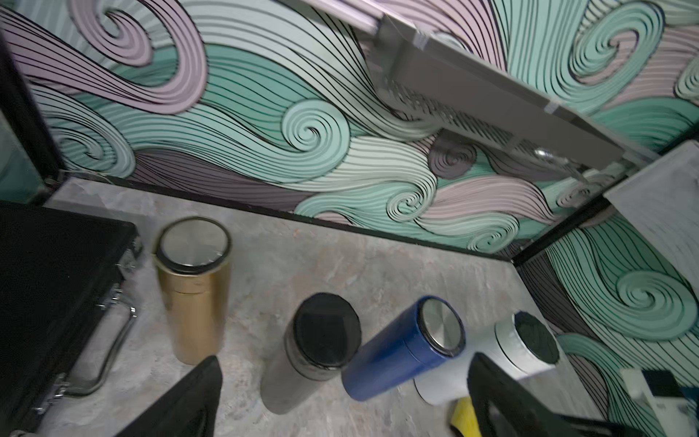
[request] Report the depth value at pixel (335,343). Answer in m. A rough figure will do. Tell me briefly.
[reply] Pixel (335,343) appears at a camera distance of 0.21 meters.
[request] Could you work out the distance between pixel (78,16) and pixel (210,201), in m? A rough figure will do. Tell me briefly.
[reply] Straight-line distance, pixel (78,16) to pixel (210,201): 0.31 meters.
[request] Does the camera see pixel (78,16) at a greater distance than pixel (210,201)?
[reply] No
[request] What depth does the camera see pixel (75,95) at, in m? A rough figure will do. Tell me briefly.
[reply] The distance from the camera to pixel (75,95) is 0.39 meters.
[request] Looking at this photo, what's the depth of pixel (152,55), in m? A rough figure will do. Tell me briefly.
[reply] The range from the camera to pixel (152,55) is 0.37 meters.
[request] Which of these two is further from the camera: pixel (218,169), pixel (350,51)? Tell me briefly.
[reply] Out of pixel (218,169) and pixel (350,51), the one further from the camera is pixel (218,169).
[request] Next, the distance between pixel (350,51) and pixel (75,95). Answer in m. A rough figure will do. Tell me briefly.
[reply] Going straight from pixel (350,51) to pixel (75,95) covers 0.45 meters.
